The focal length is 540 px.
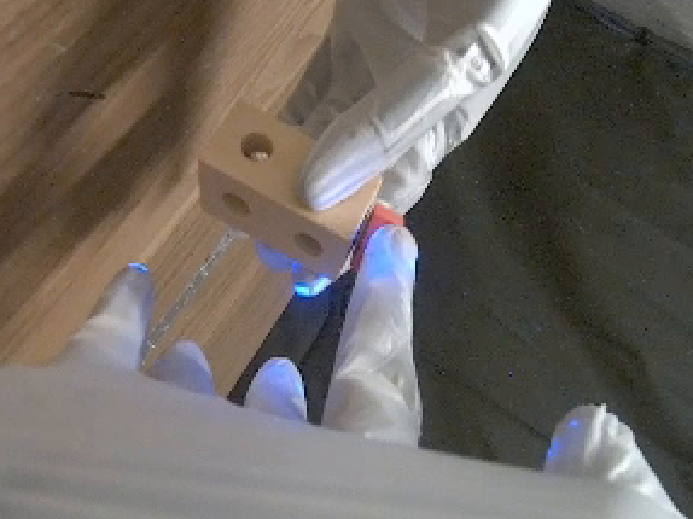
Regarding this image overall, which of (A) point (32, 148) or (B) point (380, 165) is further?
(A) point (32, 148)

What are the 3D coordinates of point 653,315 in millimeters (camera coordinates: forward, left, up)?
(764, -418, -75)

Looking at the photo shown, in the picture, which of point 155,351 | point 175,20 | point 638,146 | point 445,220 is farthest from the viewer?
point 638,146

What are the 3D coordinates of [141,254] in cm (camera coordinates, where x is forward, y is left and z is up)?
(31.8, 12.3, 0.2)

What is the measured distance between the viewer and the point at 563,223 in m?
0.81

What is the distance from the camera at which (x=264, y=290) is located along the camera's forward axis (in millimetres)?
565

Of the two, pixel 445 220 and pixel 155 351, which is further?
pixel 445 220

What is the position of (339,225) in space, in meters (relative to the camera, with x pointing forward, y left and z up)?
(0.191, 0.003, 0.010)

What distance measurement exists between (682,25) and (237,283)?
1.74 metres

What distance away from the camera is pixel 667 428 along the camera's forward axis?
691mm

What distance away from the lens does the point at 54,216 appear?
9.39 inches

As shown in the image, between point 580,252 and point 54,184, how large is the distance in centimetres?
72.6

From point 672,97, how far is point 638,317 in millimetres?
396

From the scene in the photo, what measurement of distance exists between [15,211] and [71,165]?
0.03 meters

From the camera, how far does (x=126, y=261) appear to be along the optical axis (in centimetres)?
30.5

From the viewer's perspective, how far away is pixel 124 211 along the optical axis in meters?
0.28

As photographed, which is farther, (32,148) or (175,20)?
(175,20)

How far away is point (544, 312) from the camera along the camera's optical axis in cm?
74.3

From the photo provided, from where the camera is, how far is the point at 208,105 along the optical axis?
1.049 ft

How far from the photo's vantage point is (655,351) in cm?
73.9

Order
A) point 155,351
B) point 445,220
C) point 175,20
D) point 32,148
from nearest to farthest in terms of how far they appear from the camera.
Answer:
point 32,148
point 175,20
point 155,351
point 445,220

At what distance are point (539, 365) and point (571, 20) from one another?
0.62 m

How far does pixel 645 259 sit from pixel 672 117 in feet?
0.88
